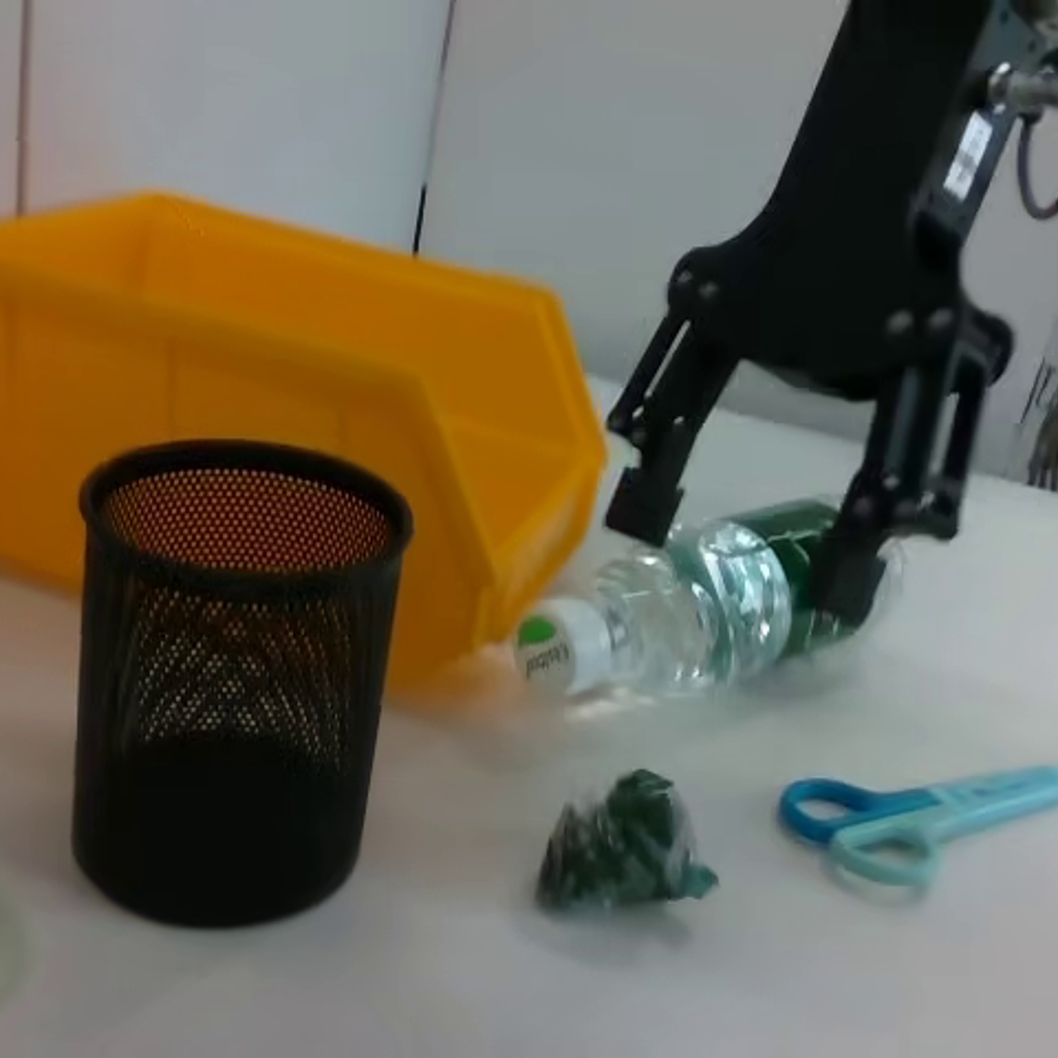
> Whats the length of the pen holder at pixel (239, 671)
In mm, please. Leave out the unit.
127
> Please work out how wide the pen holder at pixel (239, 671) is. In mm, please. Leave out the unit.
76
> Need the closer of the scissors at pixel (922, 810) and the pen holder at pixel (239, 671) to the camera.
pen holder
